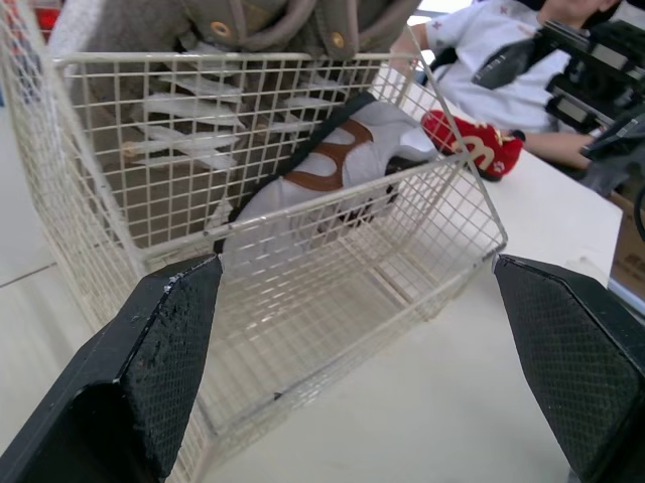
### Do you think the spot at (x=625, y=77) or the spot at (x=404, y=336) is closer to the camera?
The spot at (x=625, y=77).

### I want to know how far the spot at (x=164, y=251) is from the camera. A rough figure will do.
153mm.

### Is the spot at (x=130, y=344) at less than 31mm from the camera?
Nope.

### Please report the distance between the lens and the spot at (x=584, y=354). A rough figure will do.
67mm.

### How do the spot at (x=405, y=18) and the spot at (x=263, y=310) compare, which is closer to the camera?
The spot at (x=405, y=18).

